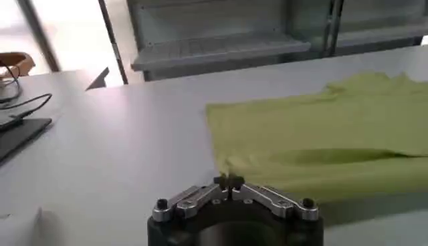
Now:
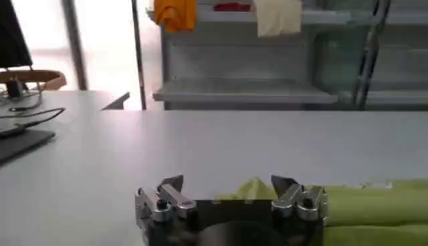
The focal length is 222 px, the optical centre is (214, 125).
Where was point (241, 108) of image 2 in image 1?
[221, 66]
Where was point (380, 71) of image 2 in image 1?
[351, 10]
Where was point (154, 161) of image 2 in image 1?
[147, 131]
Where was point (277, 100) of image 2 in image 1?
[254, 55]
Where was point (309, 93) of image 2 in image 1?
[284, 44]
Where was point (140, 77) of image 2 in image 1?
[115, 49]
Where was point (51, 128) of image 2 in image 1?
[45, 115]
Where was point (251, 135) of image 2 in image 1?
[229, 95]
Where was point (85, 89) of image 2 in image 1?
[58, 70]
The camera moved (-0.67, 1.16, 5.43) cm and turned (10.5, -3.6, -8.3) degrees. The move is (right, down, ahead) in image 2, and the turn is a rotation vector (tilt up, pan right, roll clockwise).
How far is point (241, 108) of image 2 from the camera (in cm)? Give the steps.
Match in image 1: (221, 66)
Lens distortion: small
Without the rotation = (221, 66) rotated by (-10.5, 3.6, 8.3) degrees = (240, 110)
Disparity in y = 110 - 108 = 2 px, too small to triangulate
Depth ≈ 143.0 cm
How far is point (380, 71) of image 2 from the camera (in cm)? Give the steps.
Match in image 1: (351, 10)
Lens distortion: small
Without the rotation = (351, 10) rotated by (-10.5, 3.6, 8.3) degrees = (373, 75)
Disparity in x = 373 - 380 = -7 px, too small to triangulate
Depth ≈ 138.9 cm
